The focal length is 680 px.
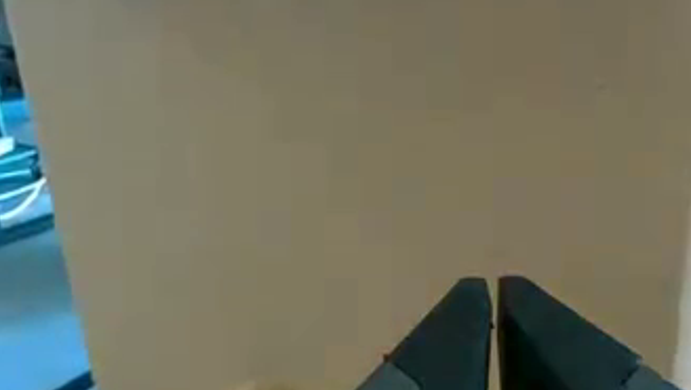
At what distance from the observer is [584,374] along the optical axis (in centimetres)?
6.9

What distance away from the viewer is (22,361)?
65.28 inches

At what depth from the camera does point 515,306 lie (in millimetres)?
89

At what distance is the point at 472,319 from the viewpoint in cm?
8.5

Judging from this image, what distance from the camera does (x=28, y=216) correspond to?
8.312ft
